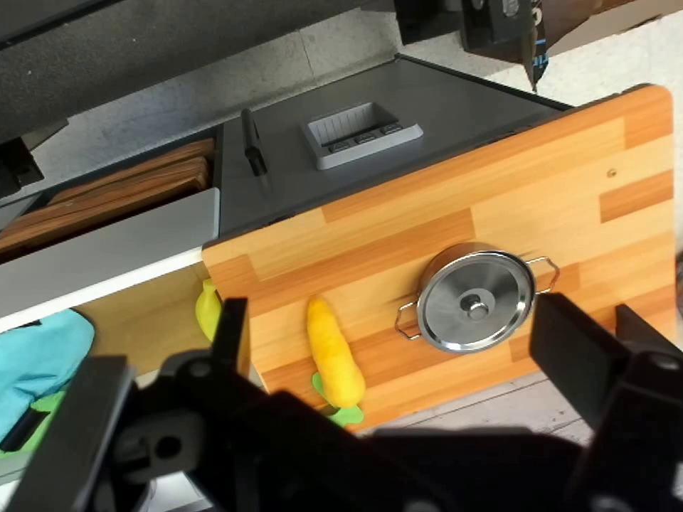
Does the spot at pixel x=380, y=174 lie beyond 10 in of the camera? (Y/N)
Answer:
Y
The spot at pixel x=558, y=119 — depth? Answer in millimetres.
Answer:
approximately 419 mm
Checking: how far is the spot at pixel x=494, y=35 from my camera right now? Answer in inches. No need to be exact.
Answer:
approximately 8 in
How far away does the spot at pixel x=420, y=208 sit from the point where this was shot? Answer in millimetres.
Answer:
approximately 434 mm
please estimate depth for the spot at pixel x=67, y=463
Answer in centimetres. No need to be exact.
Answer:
approximately 8 cm
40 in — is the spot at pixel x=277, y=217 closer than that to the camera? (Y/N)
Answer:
Y
